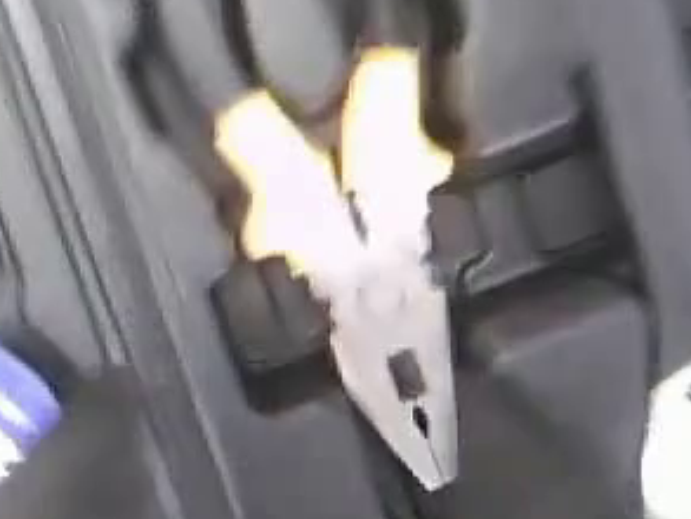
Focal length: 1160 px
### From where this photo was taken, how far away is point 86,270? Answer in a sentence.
The depth at point 86,270 is 21.6cm.

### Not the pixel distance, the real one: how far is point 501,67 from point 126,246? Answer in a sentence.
Point 501,67 and point 126,246 are 7.9cm apart.

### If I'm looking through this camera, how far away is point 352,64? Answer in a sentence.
The range from the camera to point 352,64 is 23.1cm.

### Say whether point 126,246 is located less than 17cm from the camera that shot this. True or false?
False.

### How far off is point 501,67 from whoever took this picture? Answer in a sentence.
The depth of point 501,67 is 22.4cm.

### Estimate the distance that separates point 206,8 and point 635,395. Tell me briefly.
Straight-line distance, point 206,8 to point 635,395: 11.7cm.

